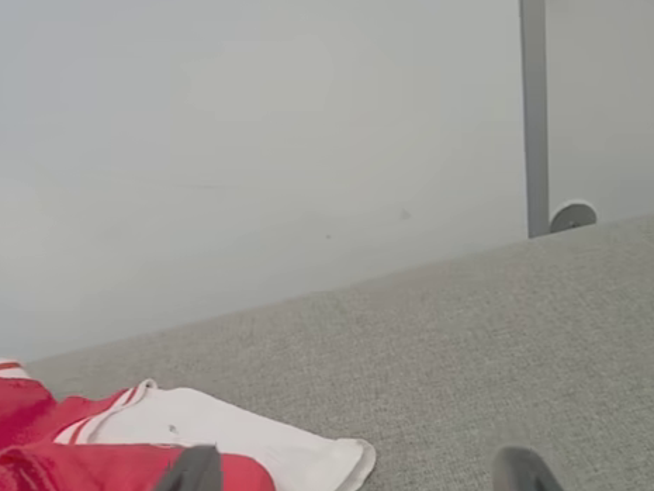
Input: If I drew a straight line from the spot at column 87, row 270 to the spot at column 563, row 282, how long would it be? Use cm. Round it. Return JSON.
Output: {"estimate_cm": 36}
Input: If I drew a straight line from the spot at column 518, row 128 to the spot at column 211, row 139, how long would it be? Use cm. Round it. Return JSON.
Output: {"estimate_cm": 22}
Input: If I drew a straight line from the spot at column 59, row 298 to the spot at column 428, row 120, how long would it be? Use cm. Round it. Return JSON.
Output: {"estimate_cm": 31}
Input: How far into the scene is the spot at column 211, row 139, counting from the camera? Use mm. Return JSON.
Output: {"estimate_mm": 513}
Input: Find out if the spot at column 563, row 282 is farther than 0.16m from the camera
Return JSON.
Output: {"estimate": true}
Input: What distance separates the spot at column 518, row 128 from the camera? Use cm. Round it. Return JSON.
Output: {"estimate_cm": 53}
